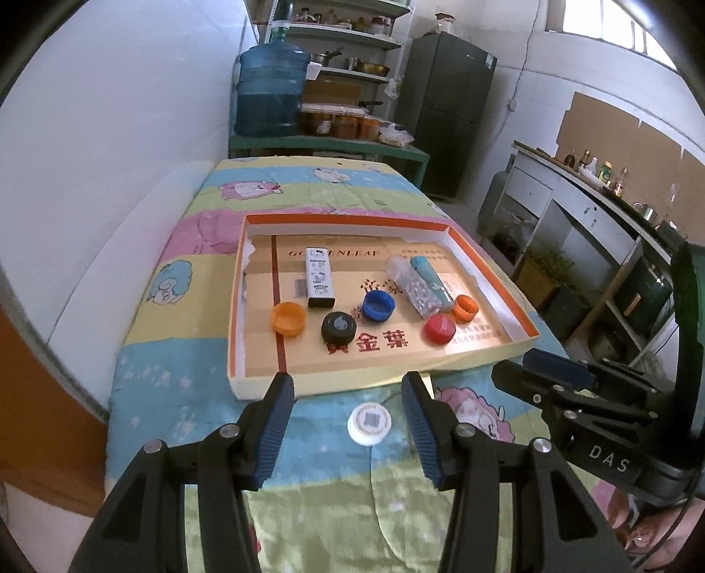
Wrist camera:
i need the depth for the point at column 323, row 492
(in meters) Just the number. 0.142
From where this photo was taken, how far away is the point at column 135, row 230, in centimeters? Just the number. 21.3
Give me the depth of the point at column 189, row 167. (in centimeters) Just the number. 38.4
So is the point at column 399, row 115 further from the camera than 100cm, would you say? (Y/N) Y
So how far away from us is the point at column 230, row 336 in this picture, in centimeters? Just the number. 17.5
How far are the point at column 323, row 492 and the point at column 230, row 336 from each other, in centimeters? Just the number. 12.2
